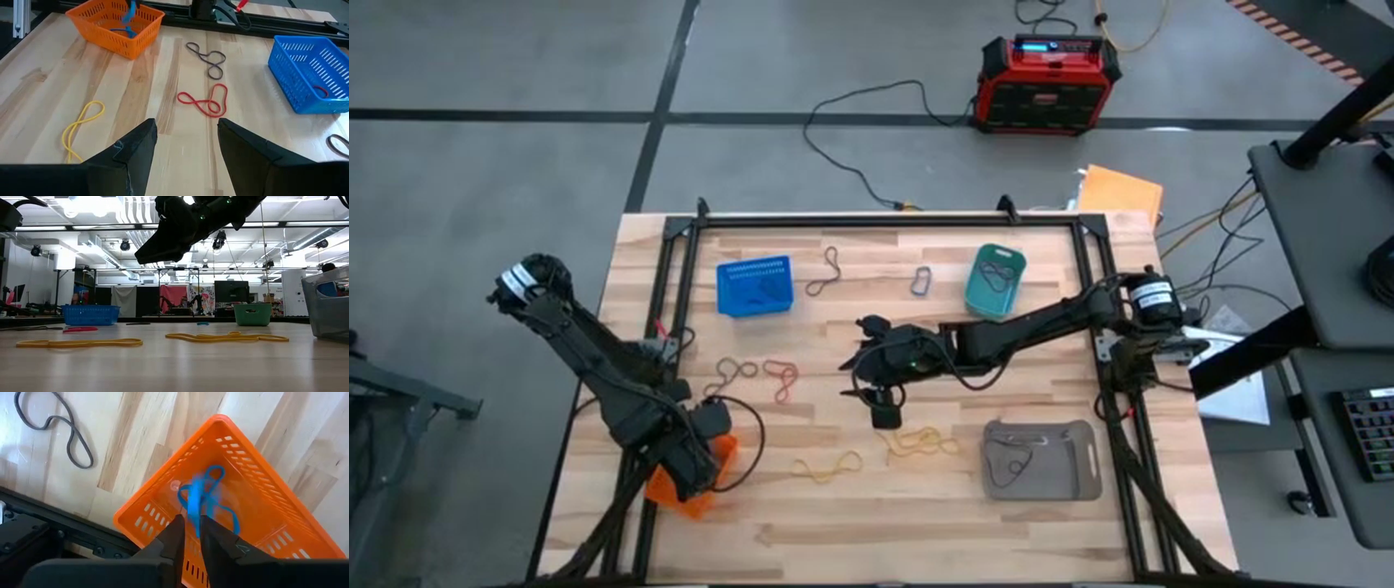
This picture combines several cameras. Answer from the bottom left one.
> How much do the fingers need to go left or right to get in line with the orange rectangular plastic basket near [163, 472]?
Left: 1.9 cm
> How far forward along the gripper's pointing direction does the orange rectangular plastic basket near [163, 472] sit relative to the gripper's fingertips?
2.3 cm
